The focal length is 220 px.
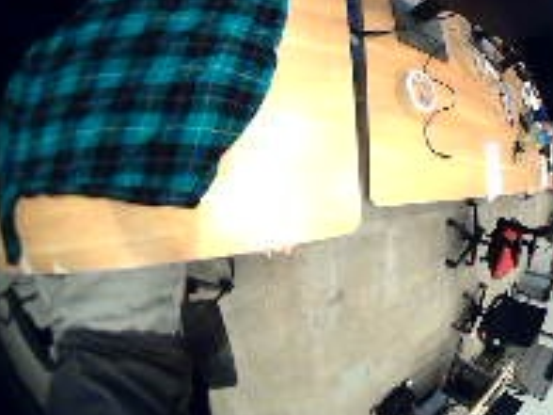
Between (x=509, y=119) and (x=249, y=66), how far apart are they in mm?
1128

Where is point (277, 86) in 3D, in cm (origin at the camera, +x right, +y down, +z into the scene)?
(-0.4, -18.1, 30.3)

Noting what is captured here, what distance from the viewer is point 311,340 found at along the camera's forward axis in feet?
4.035

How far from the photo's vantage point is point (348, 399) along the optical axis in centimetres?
138.8

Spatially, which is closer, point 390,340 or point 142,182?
point 142,182

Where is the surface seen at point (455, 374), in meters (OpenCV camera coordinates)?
(2.349, 2.421, 1.851)

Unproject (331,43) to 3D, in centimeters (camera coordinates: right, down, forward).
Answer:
(8.0, -28.5, 31.2)

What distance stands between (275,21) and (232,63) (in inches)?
4.26

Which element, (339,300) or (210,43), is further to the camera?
(339,300)

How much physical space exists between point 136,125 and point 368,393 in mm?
2348

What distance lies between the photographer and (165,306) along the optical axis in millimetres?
447

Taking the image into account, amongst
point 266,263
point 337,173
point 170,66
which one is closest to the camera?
point 170,66

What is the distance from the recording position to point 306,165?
12.91 inches

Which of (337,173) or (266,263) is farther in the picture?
(266,263)

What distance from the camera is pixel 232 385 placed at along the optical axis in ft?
1.434

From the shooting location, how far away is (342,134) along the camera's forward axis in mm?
335

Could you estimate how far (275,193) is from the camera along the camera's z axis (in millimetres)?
321

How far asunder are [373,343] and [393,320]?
236 mm

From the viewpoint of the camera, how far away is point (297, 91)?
1.020 ft

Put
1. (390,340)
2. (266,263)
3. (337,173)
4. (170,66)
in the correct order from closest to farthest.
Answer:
(170,66) < (337,173) < (266,263) < (390,340)

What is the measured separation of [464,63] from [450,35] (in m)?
0.111

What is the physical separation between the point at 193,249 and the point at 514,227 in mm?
1930

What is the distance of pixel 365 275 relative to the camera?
127.9 centimetres
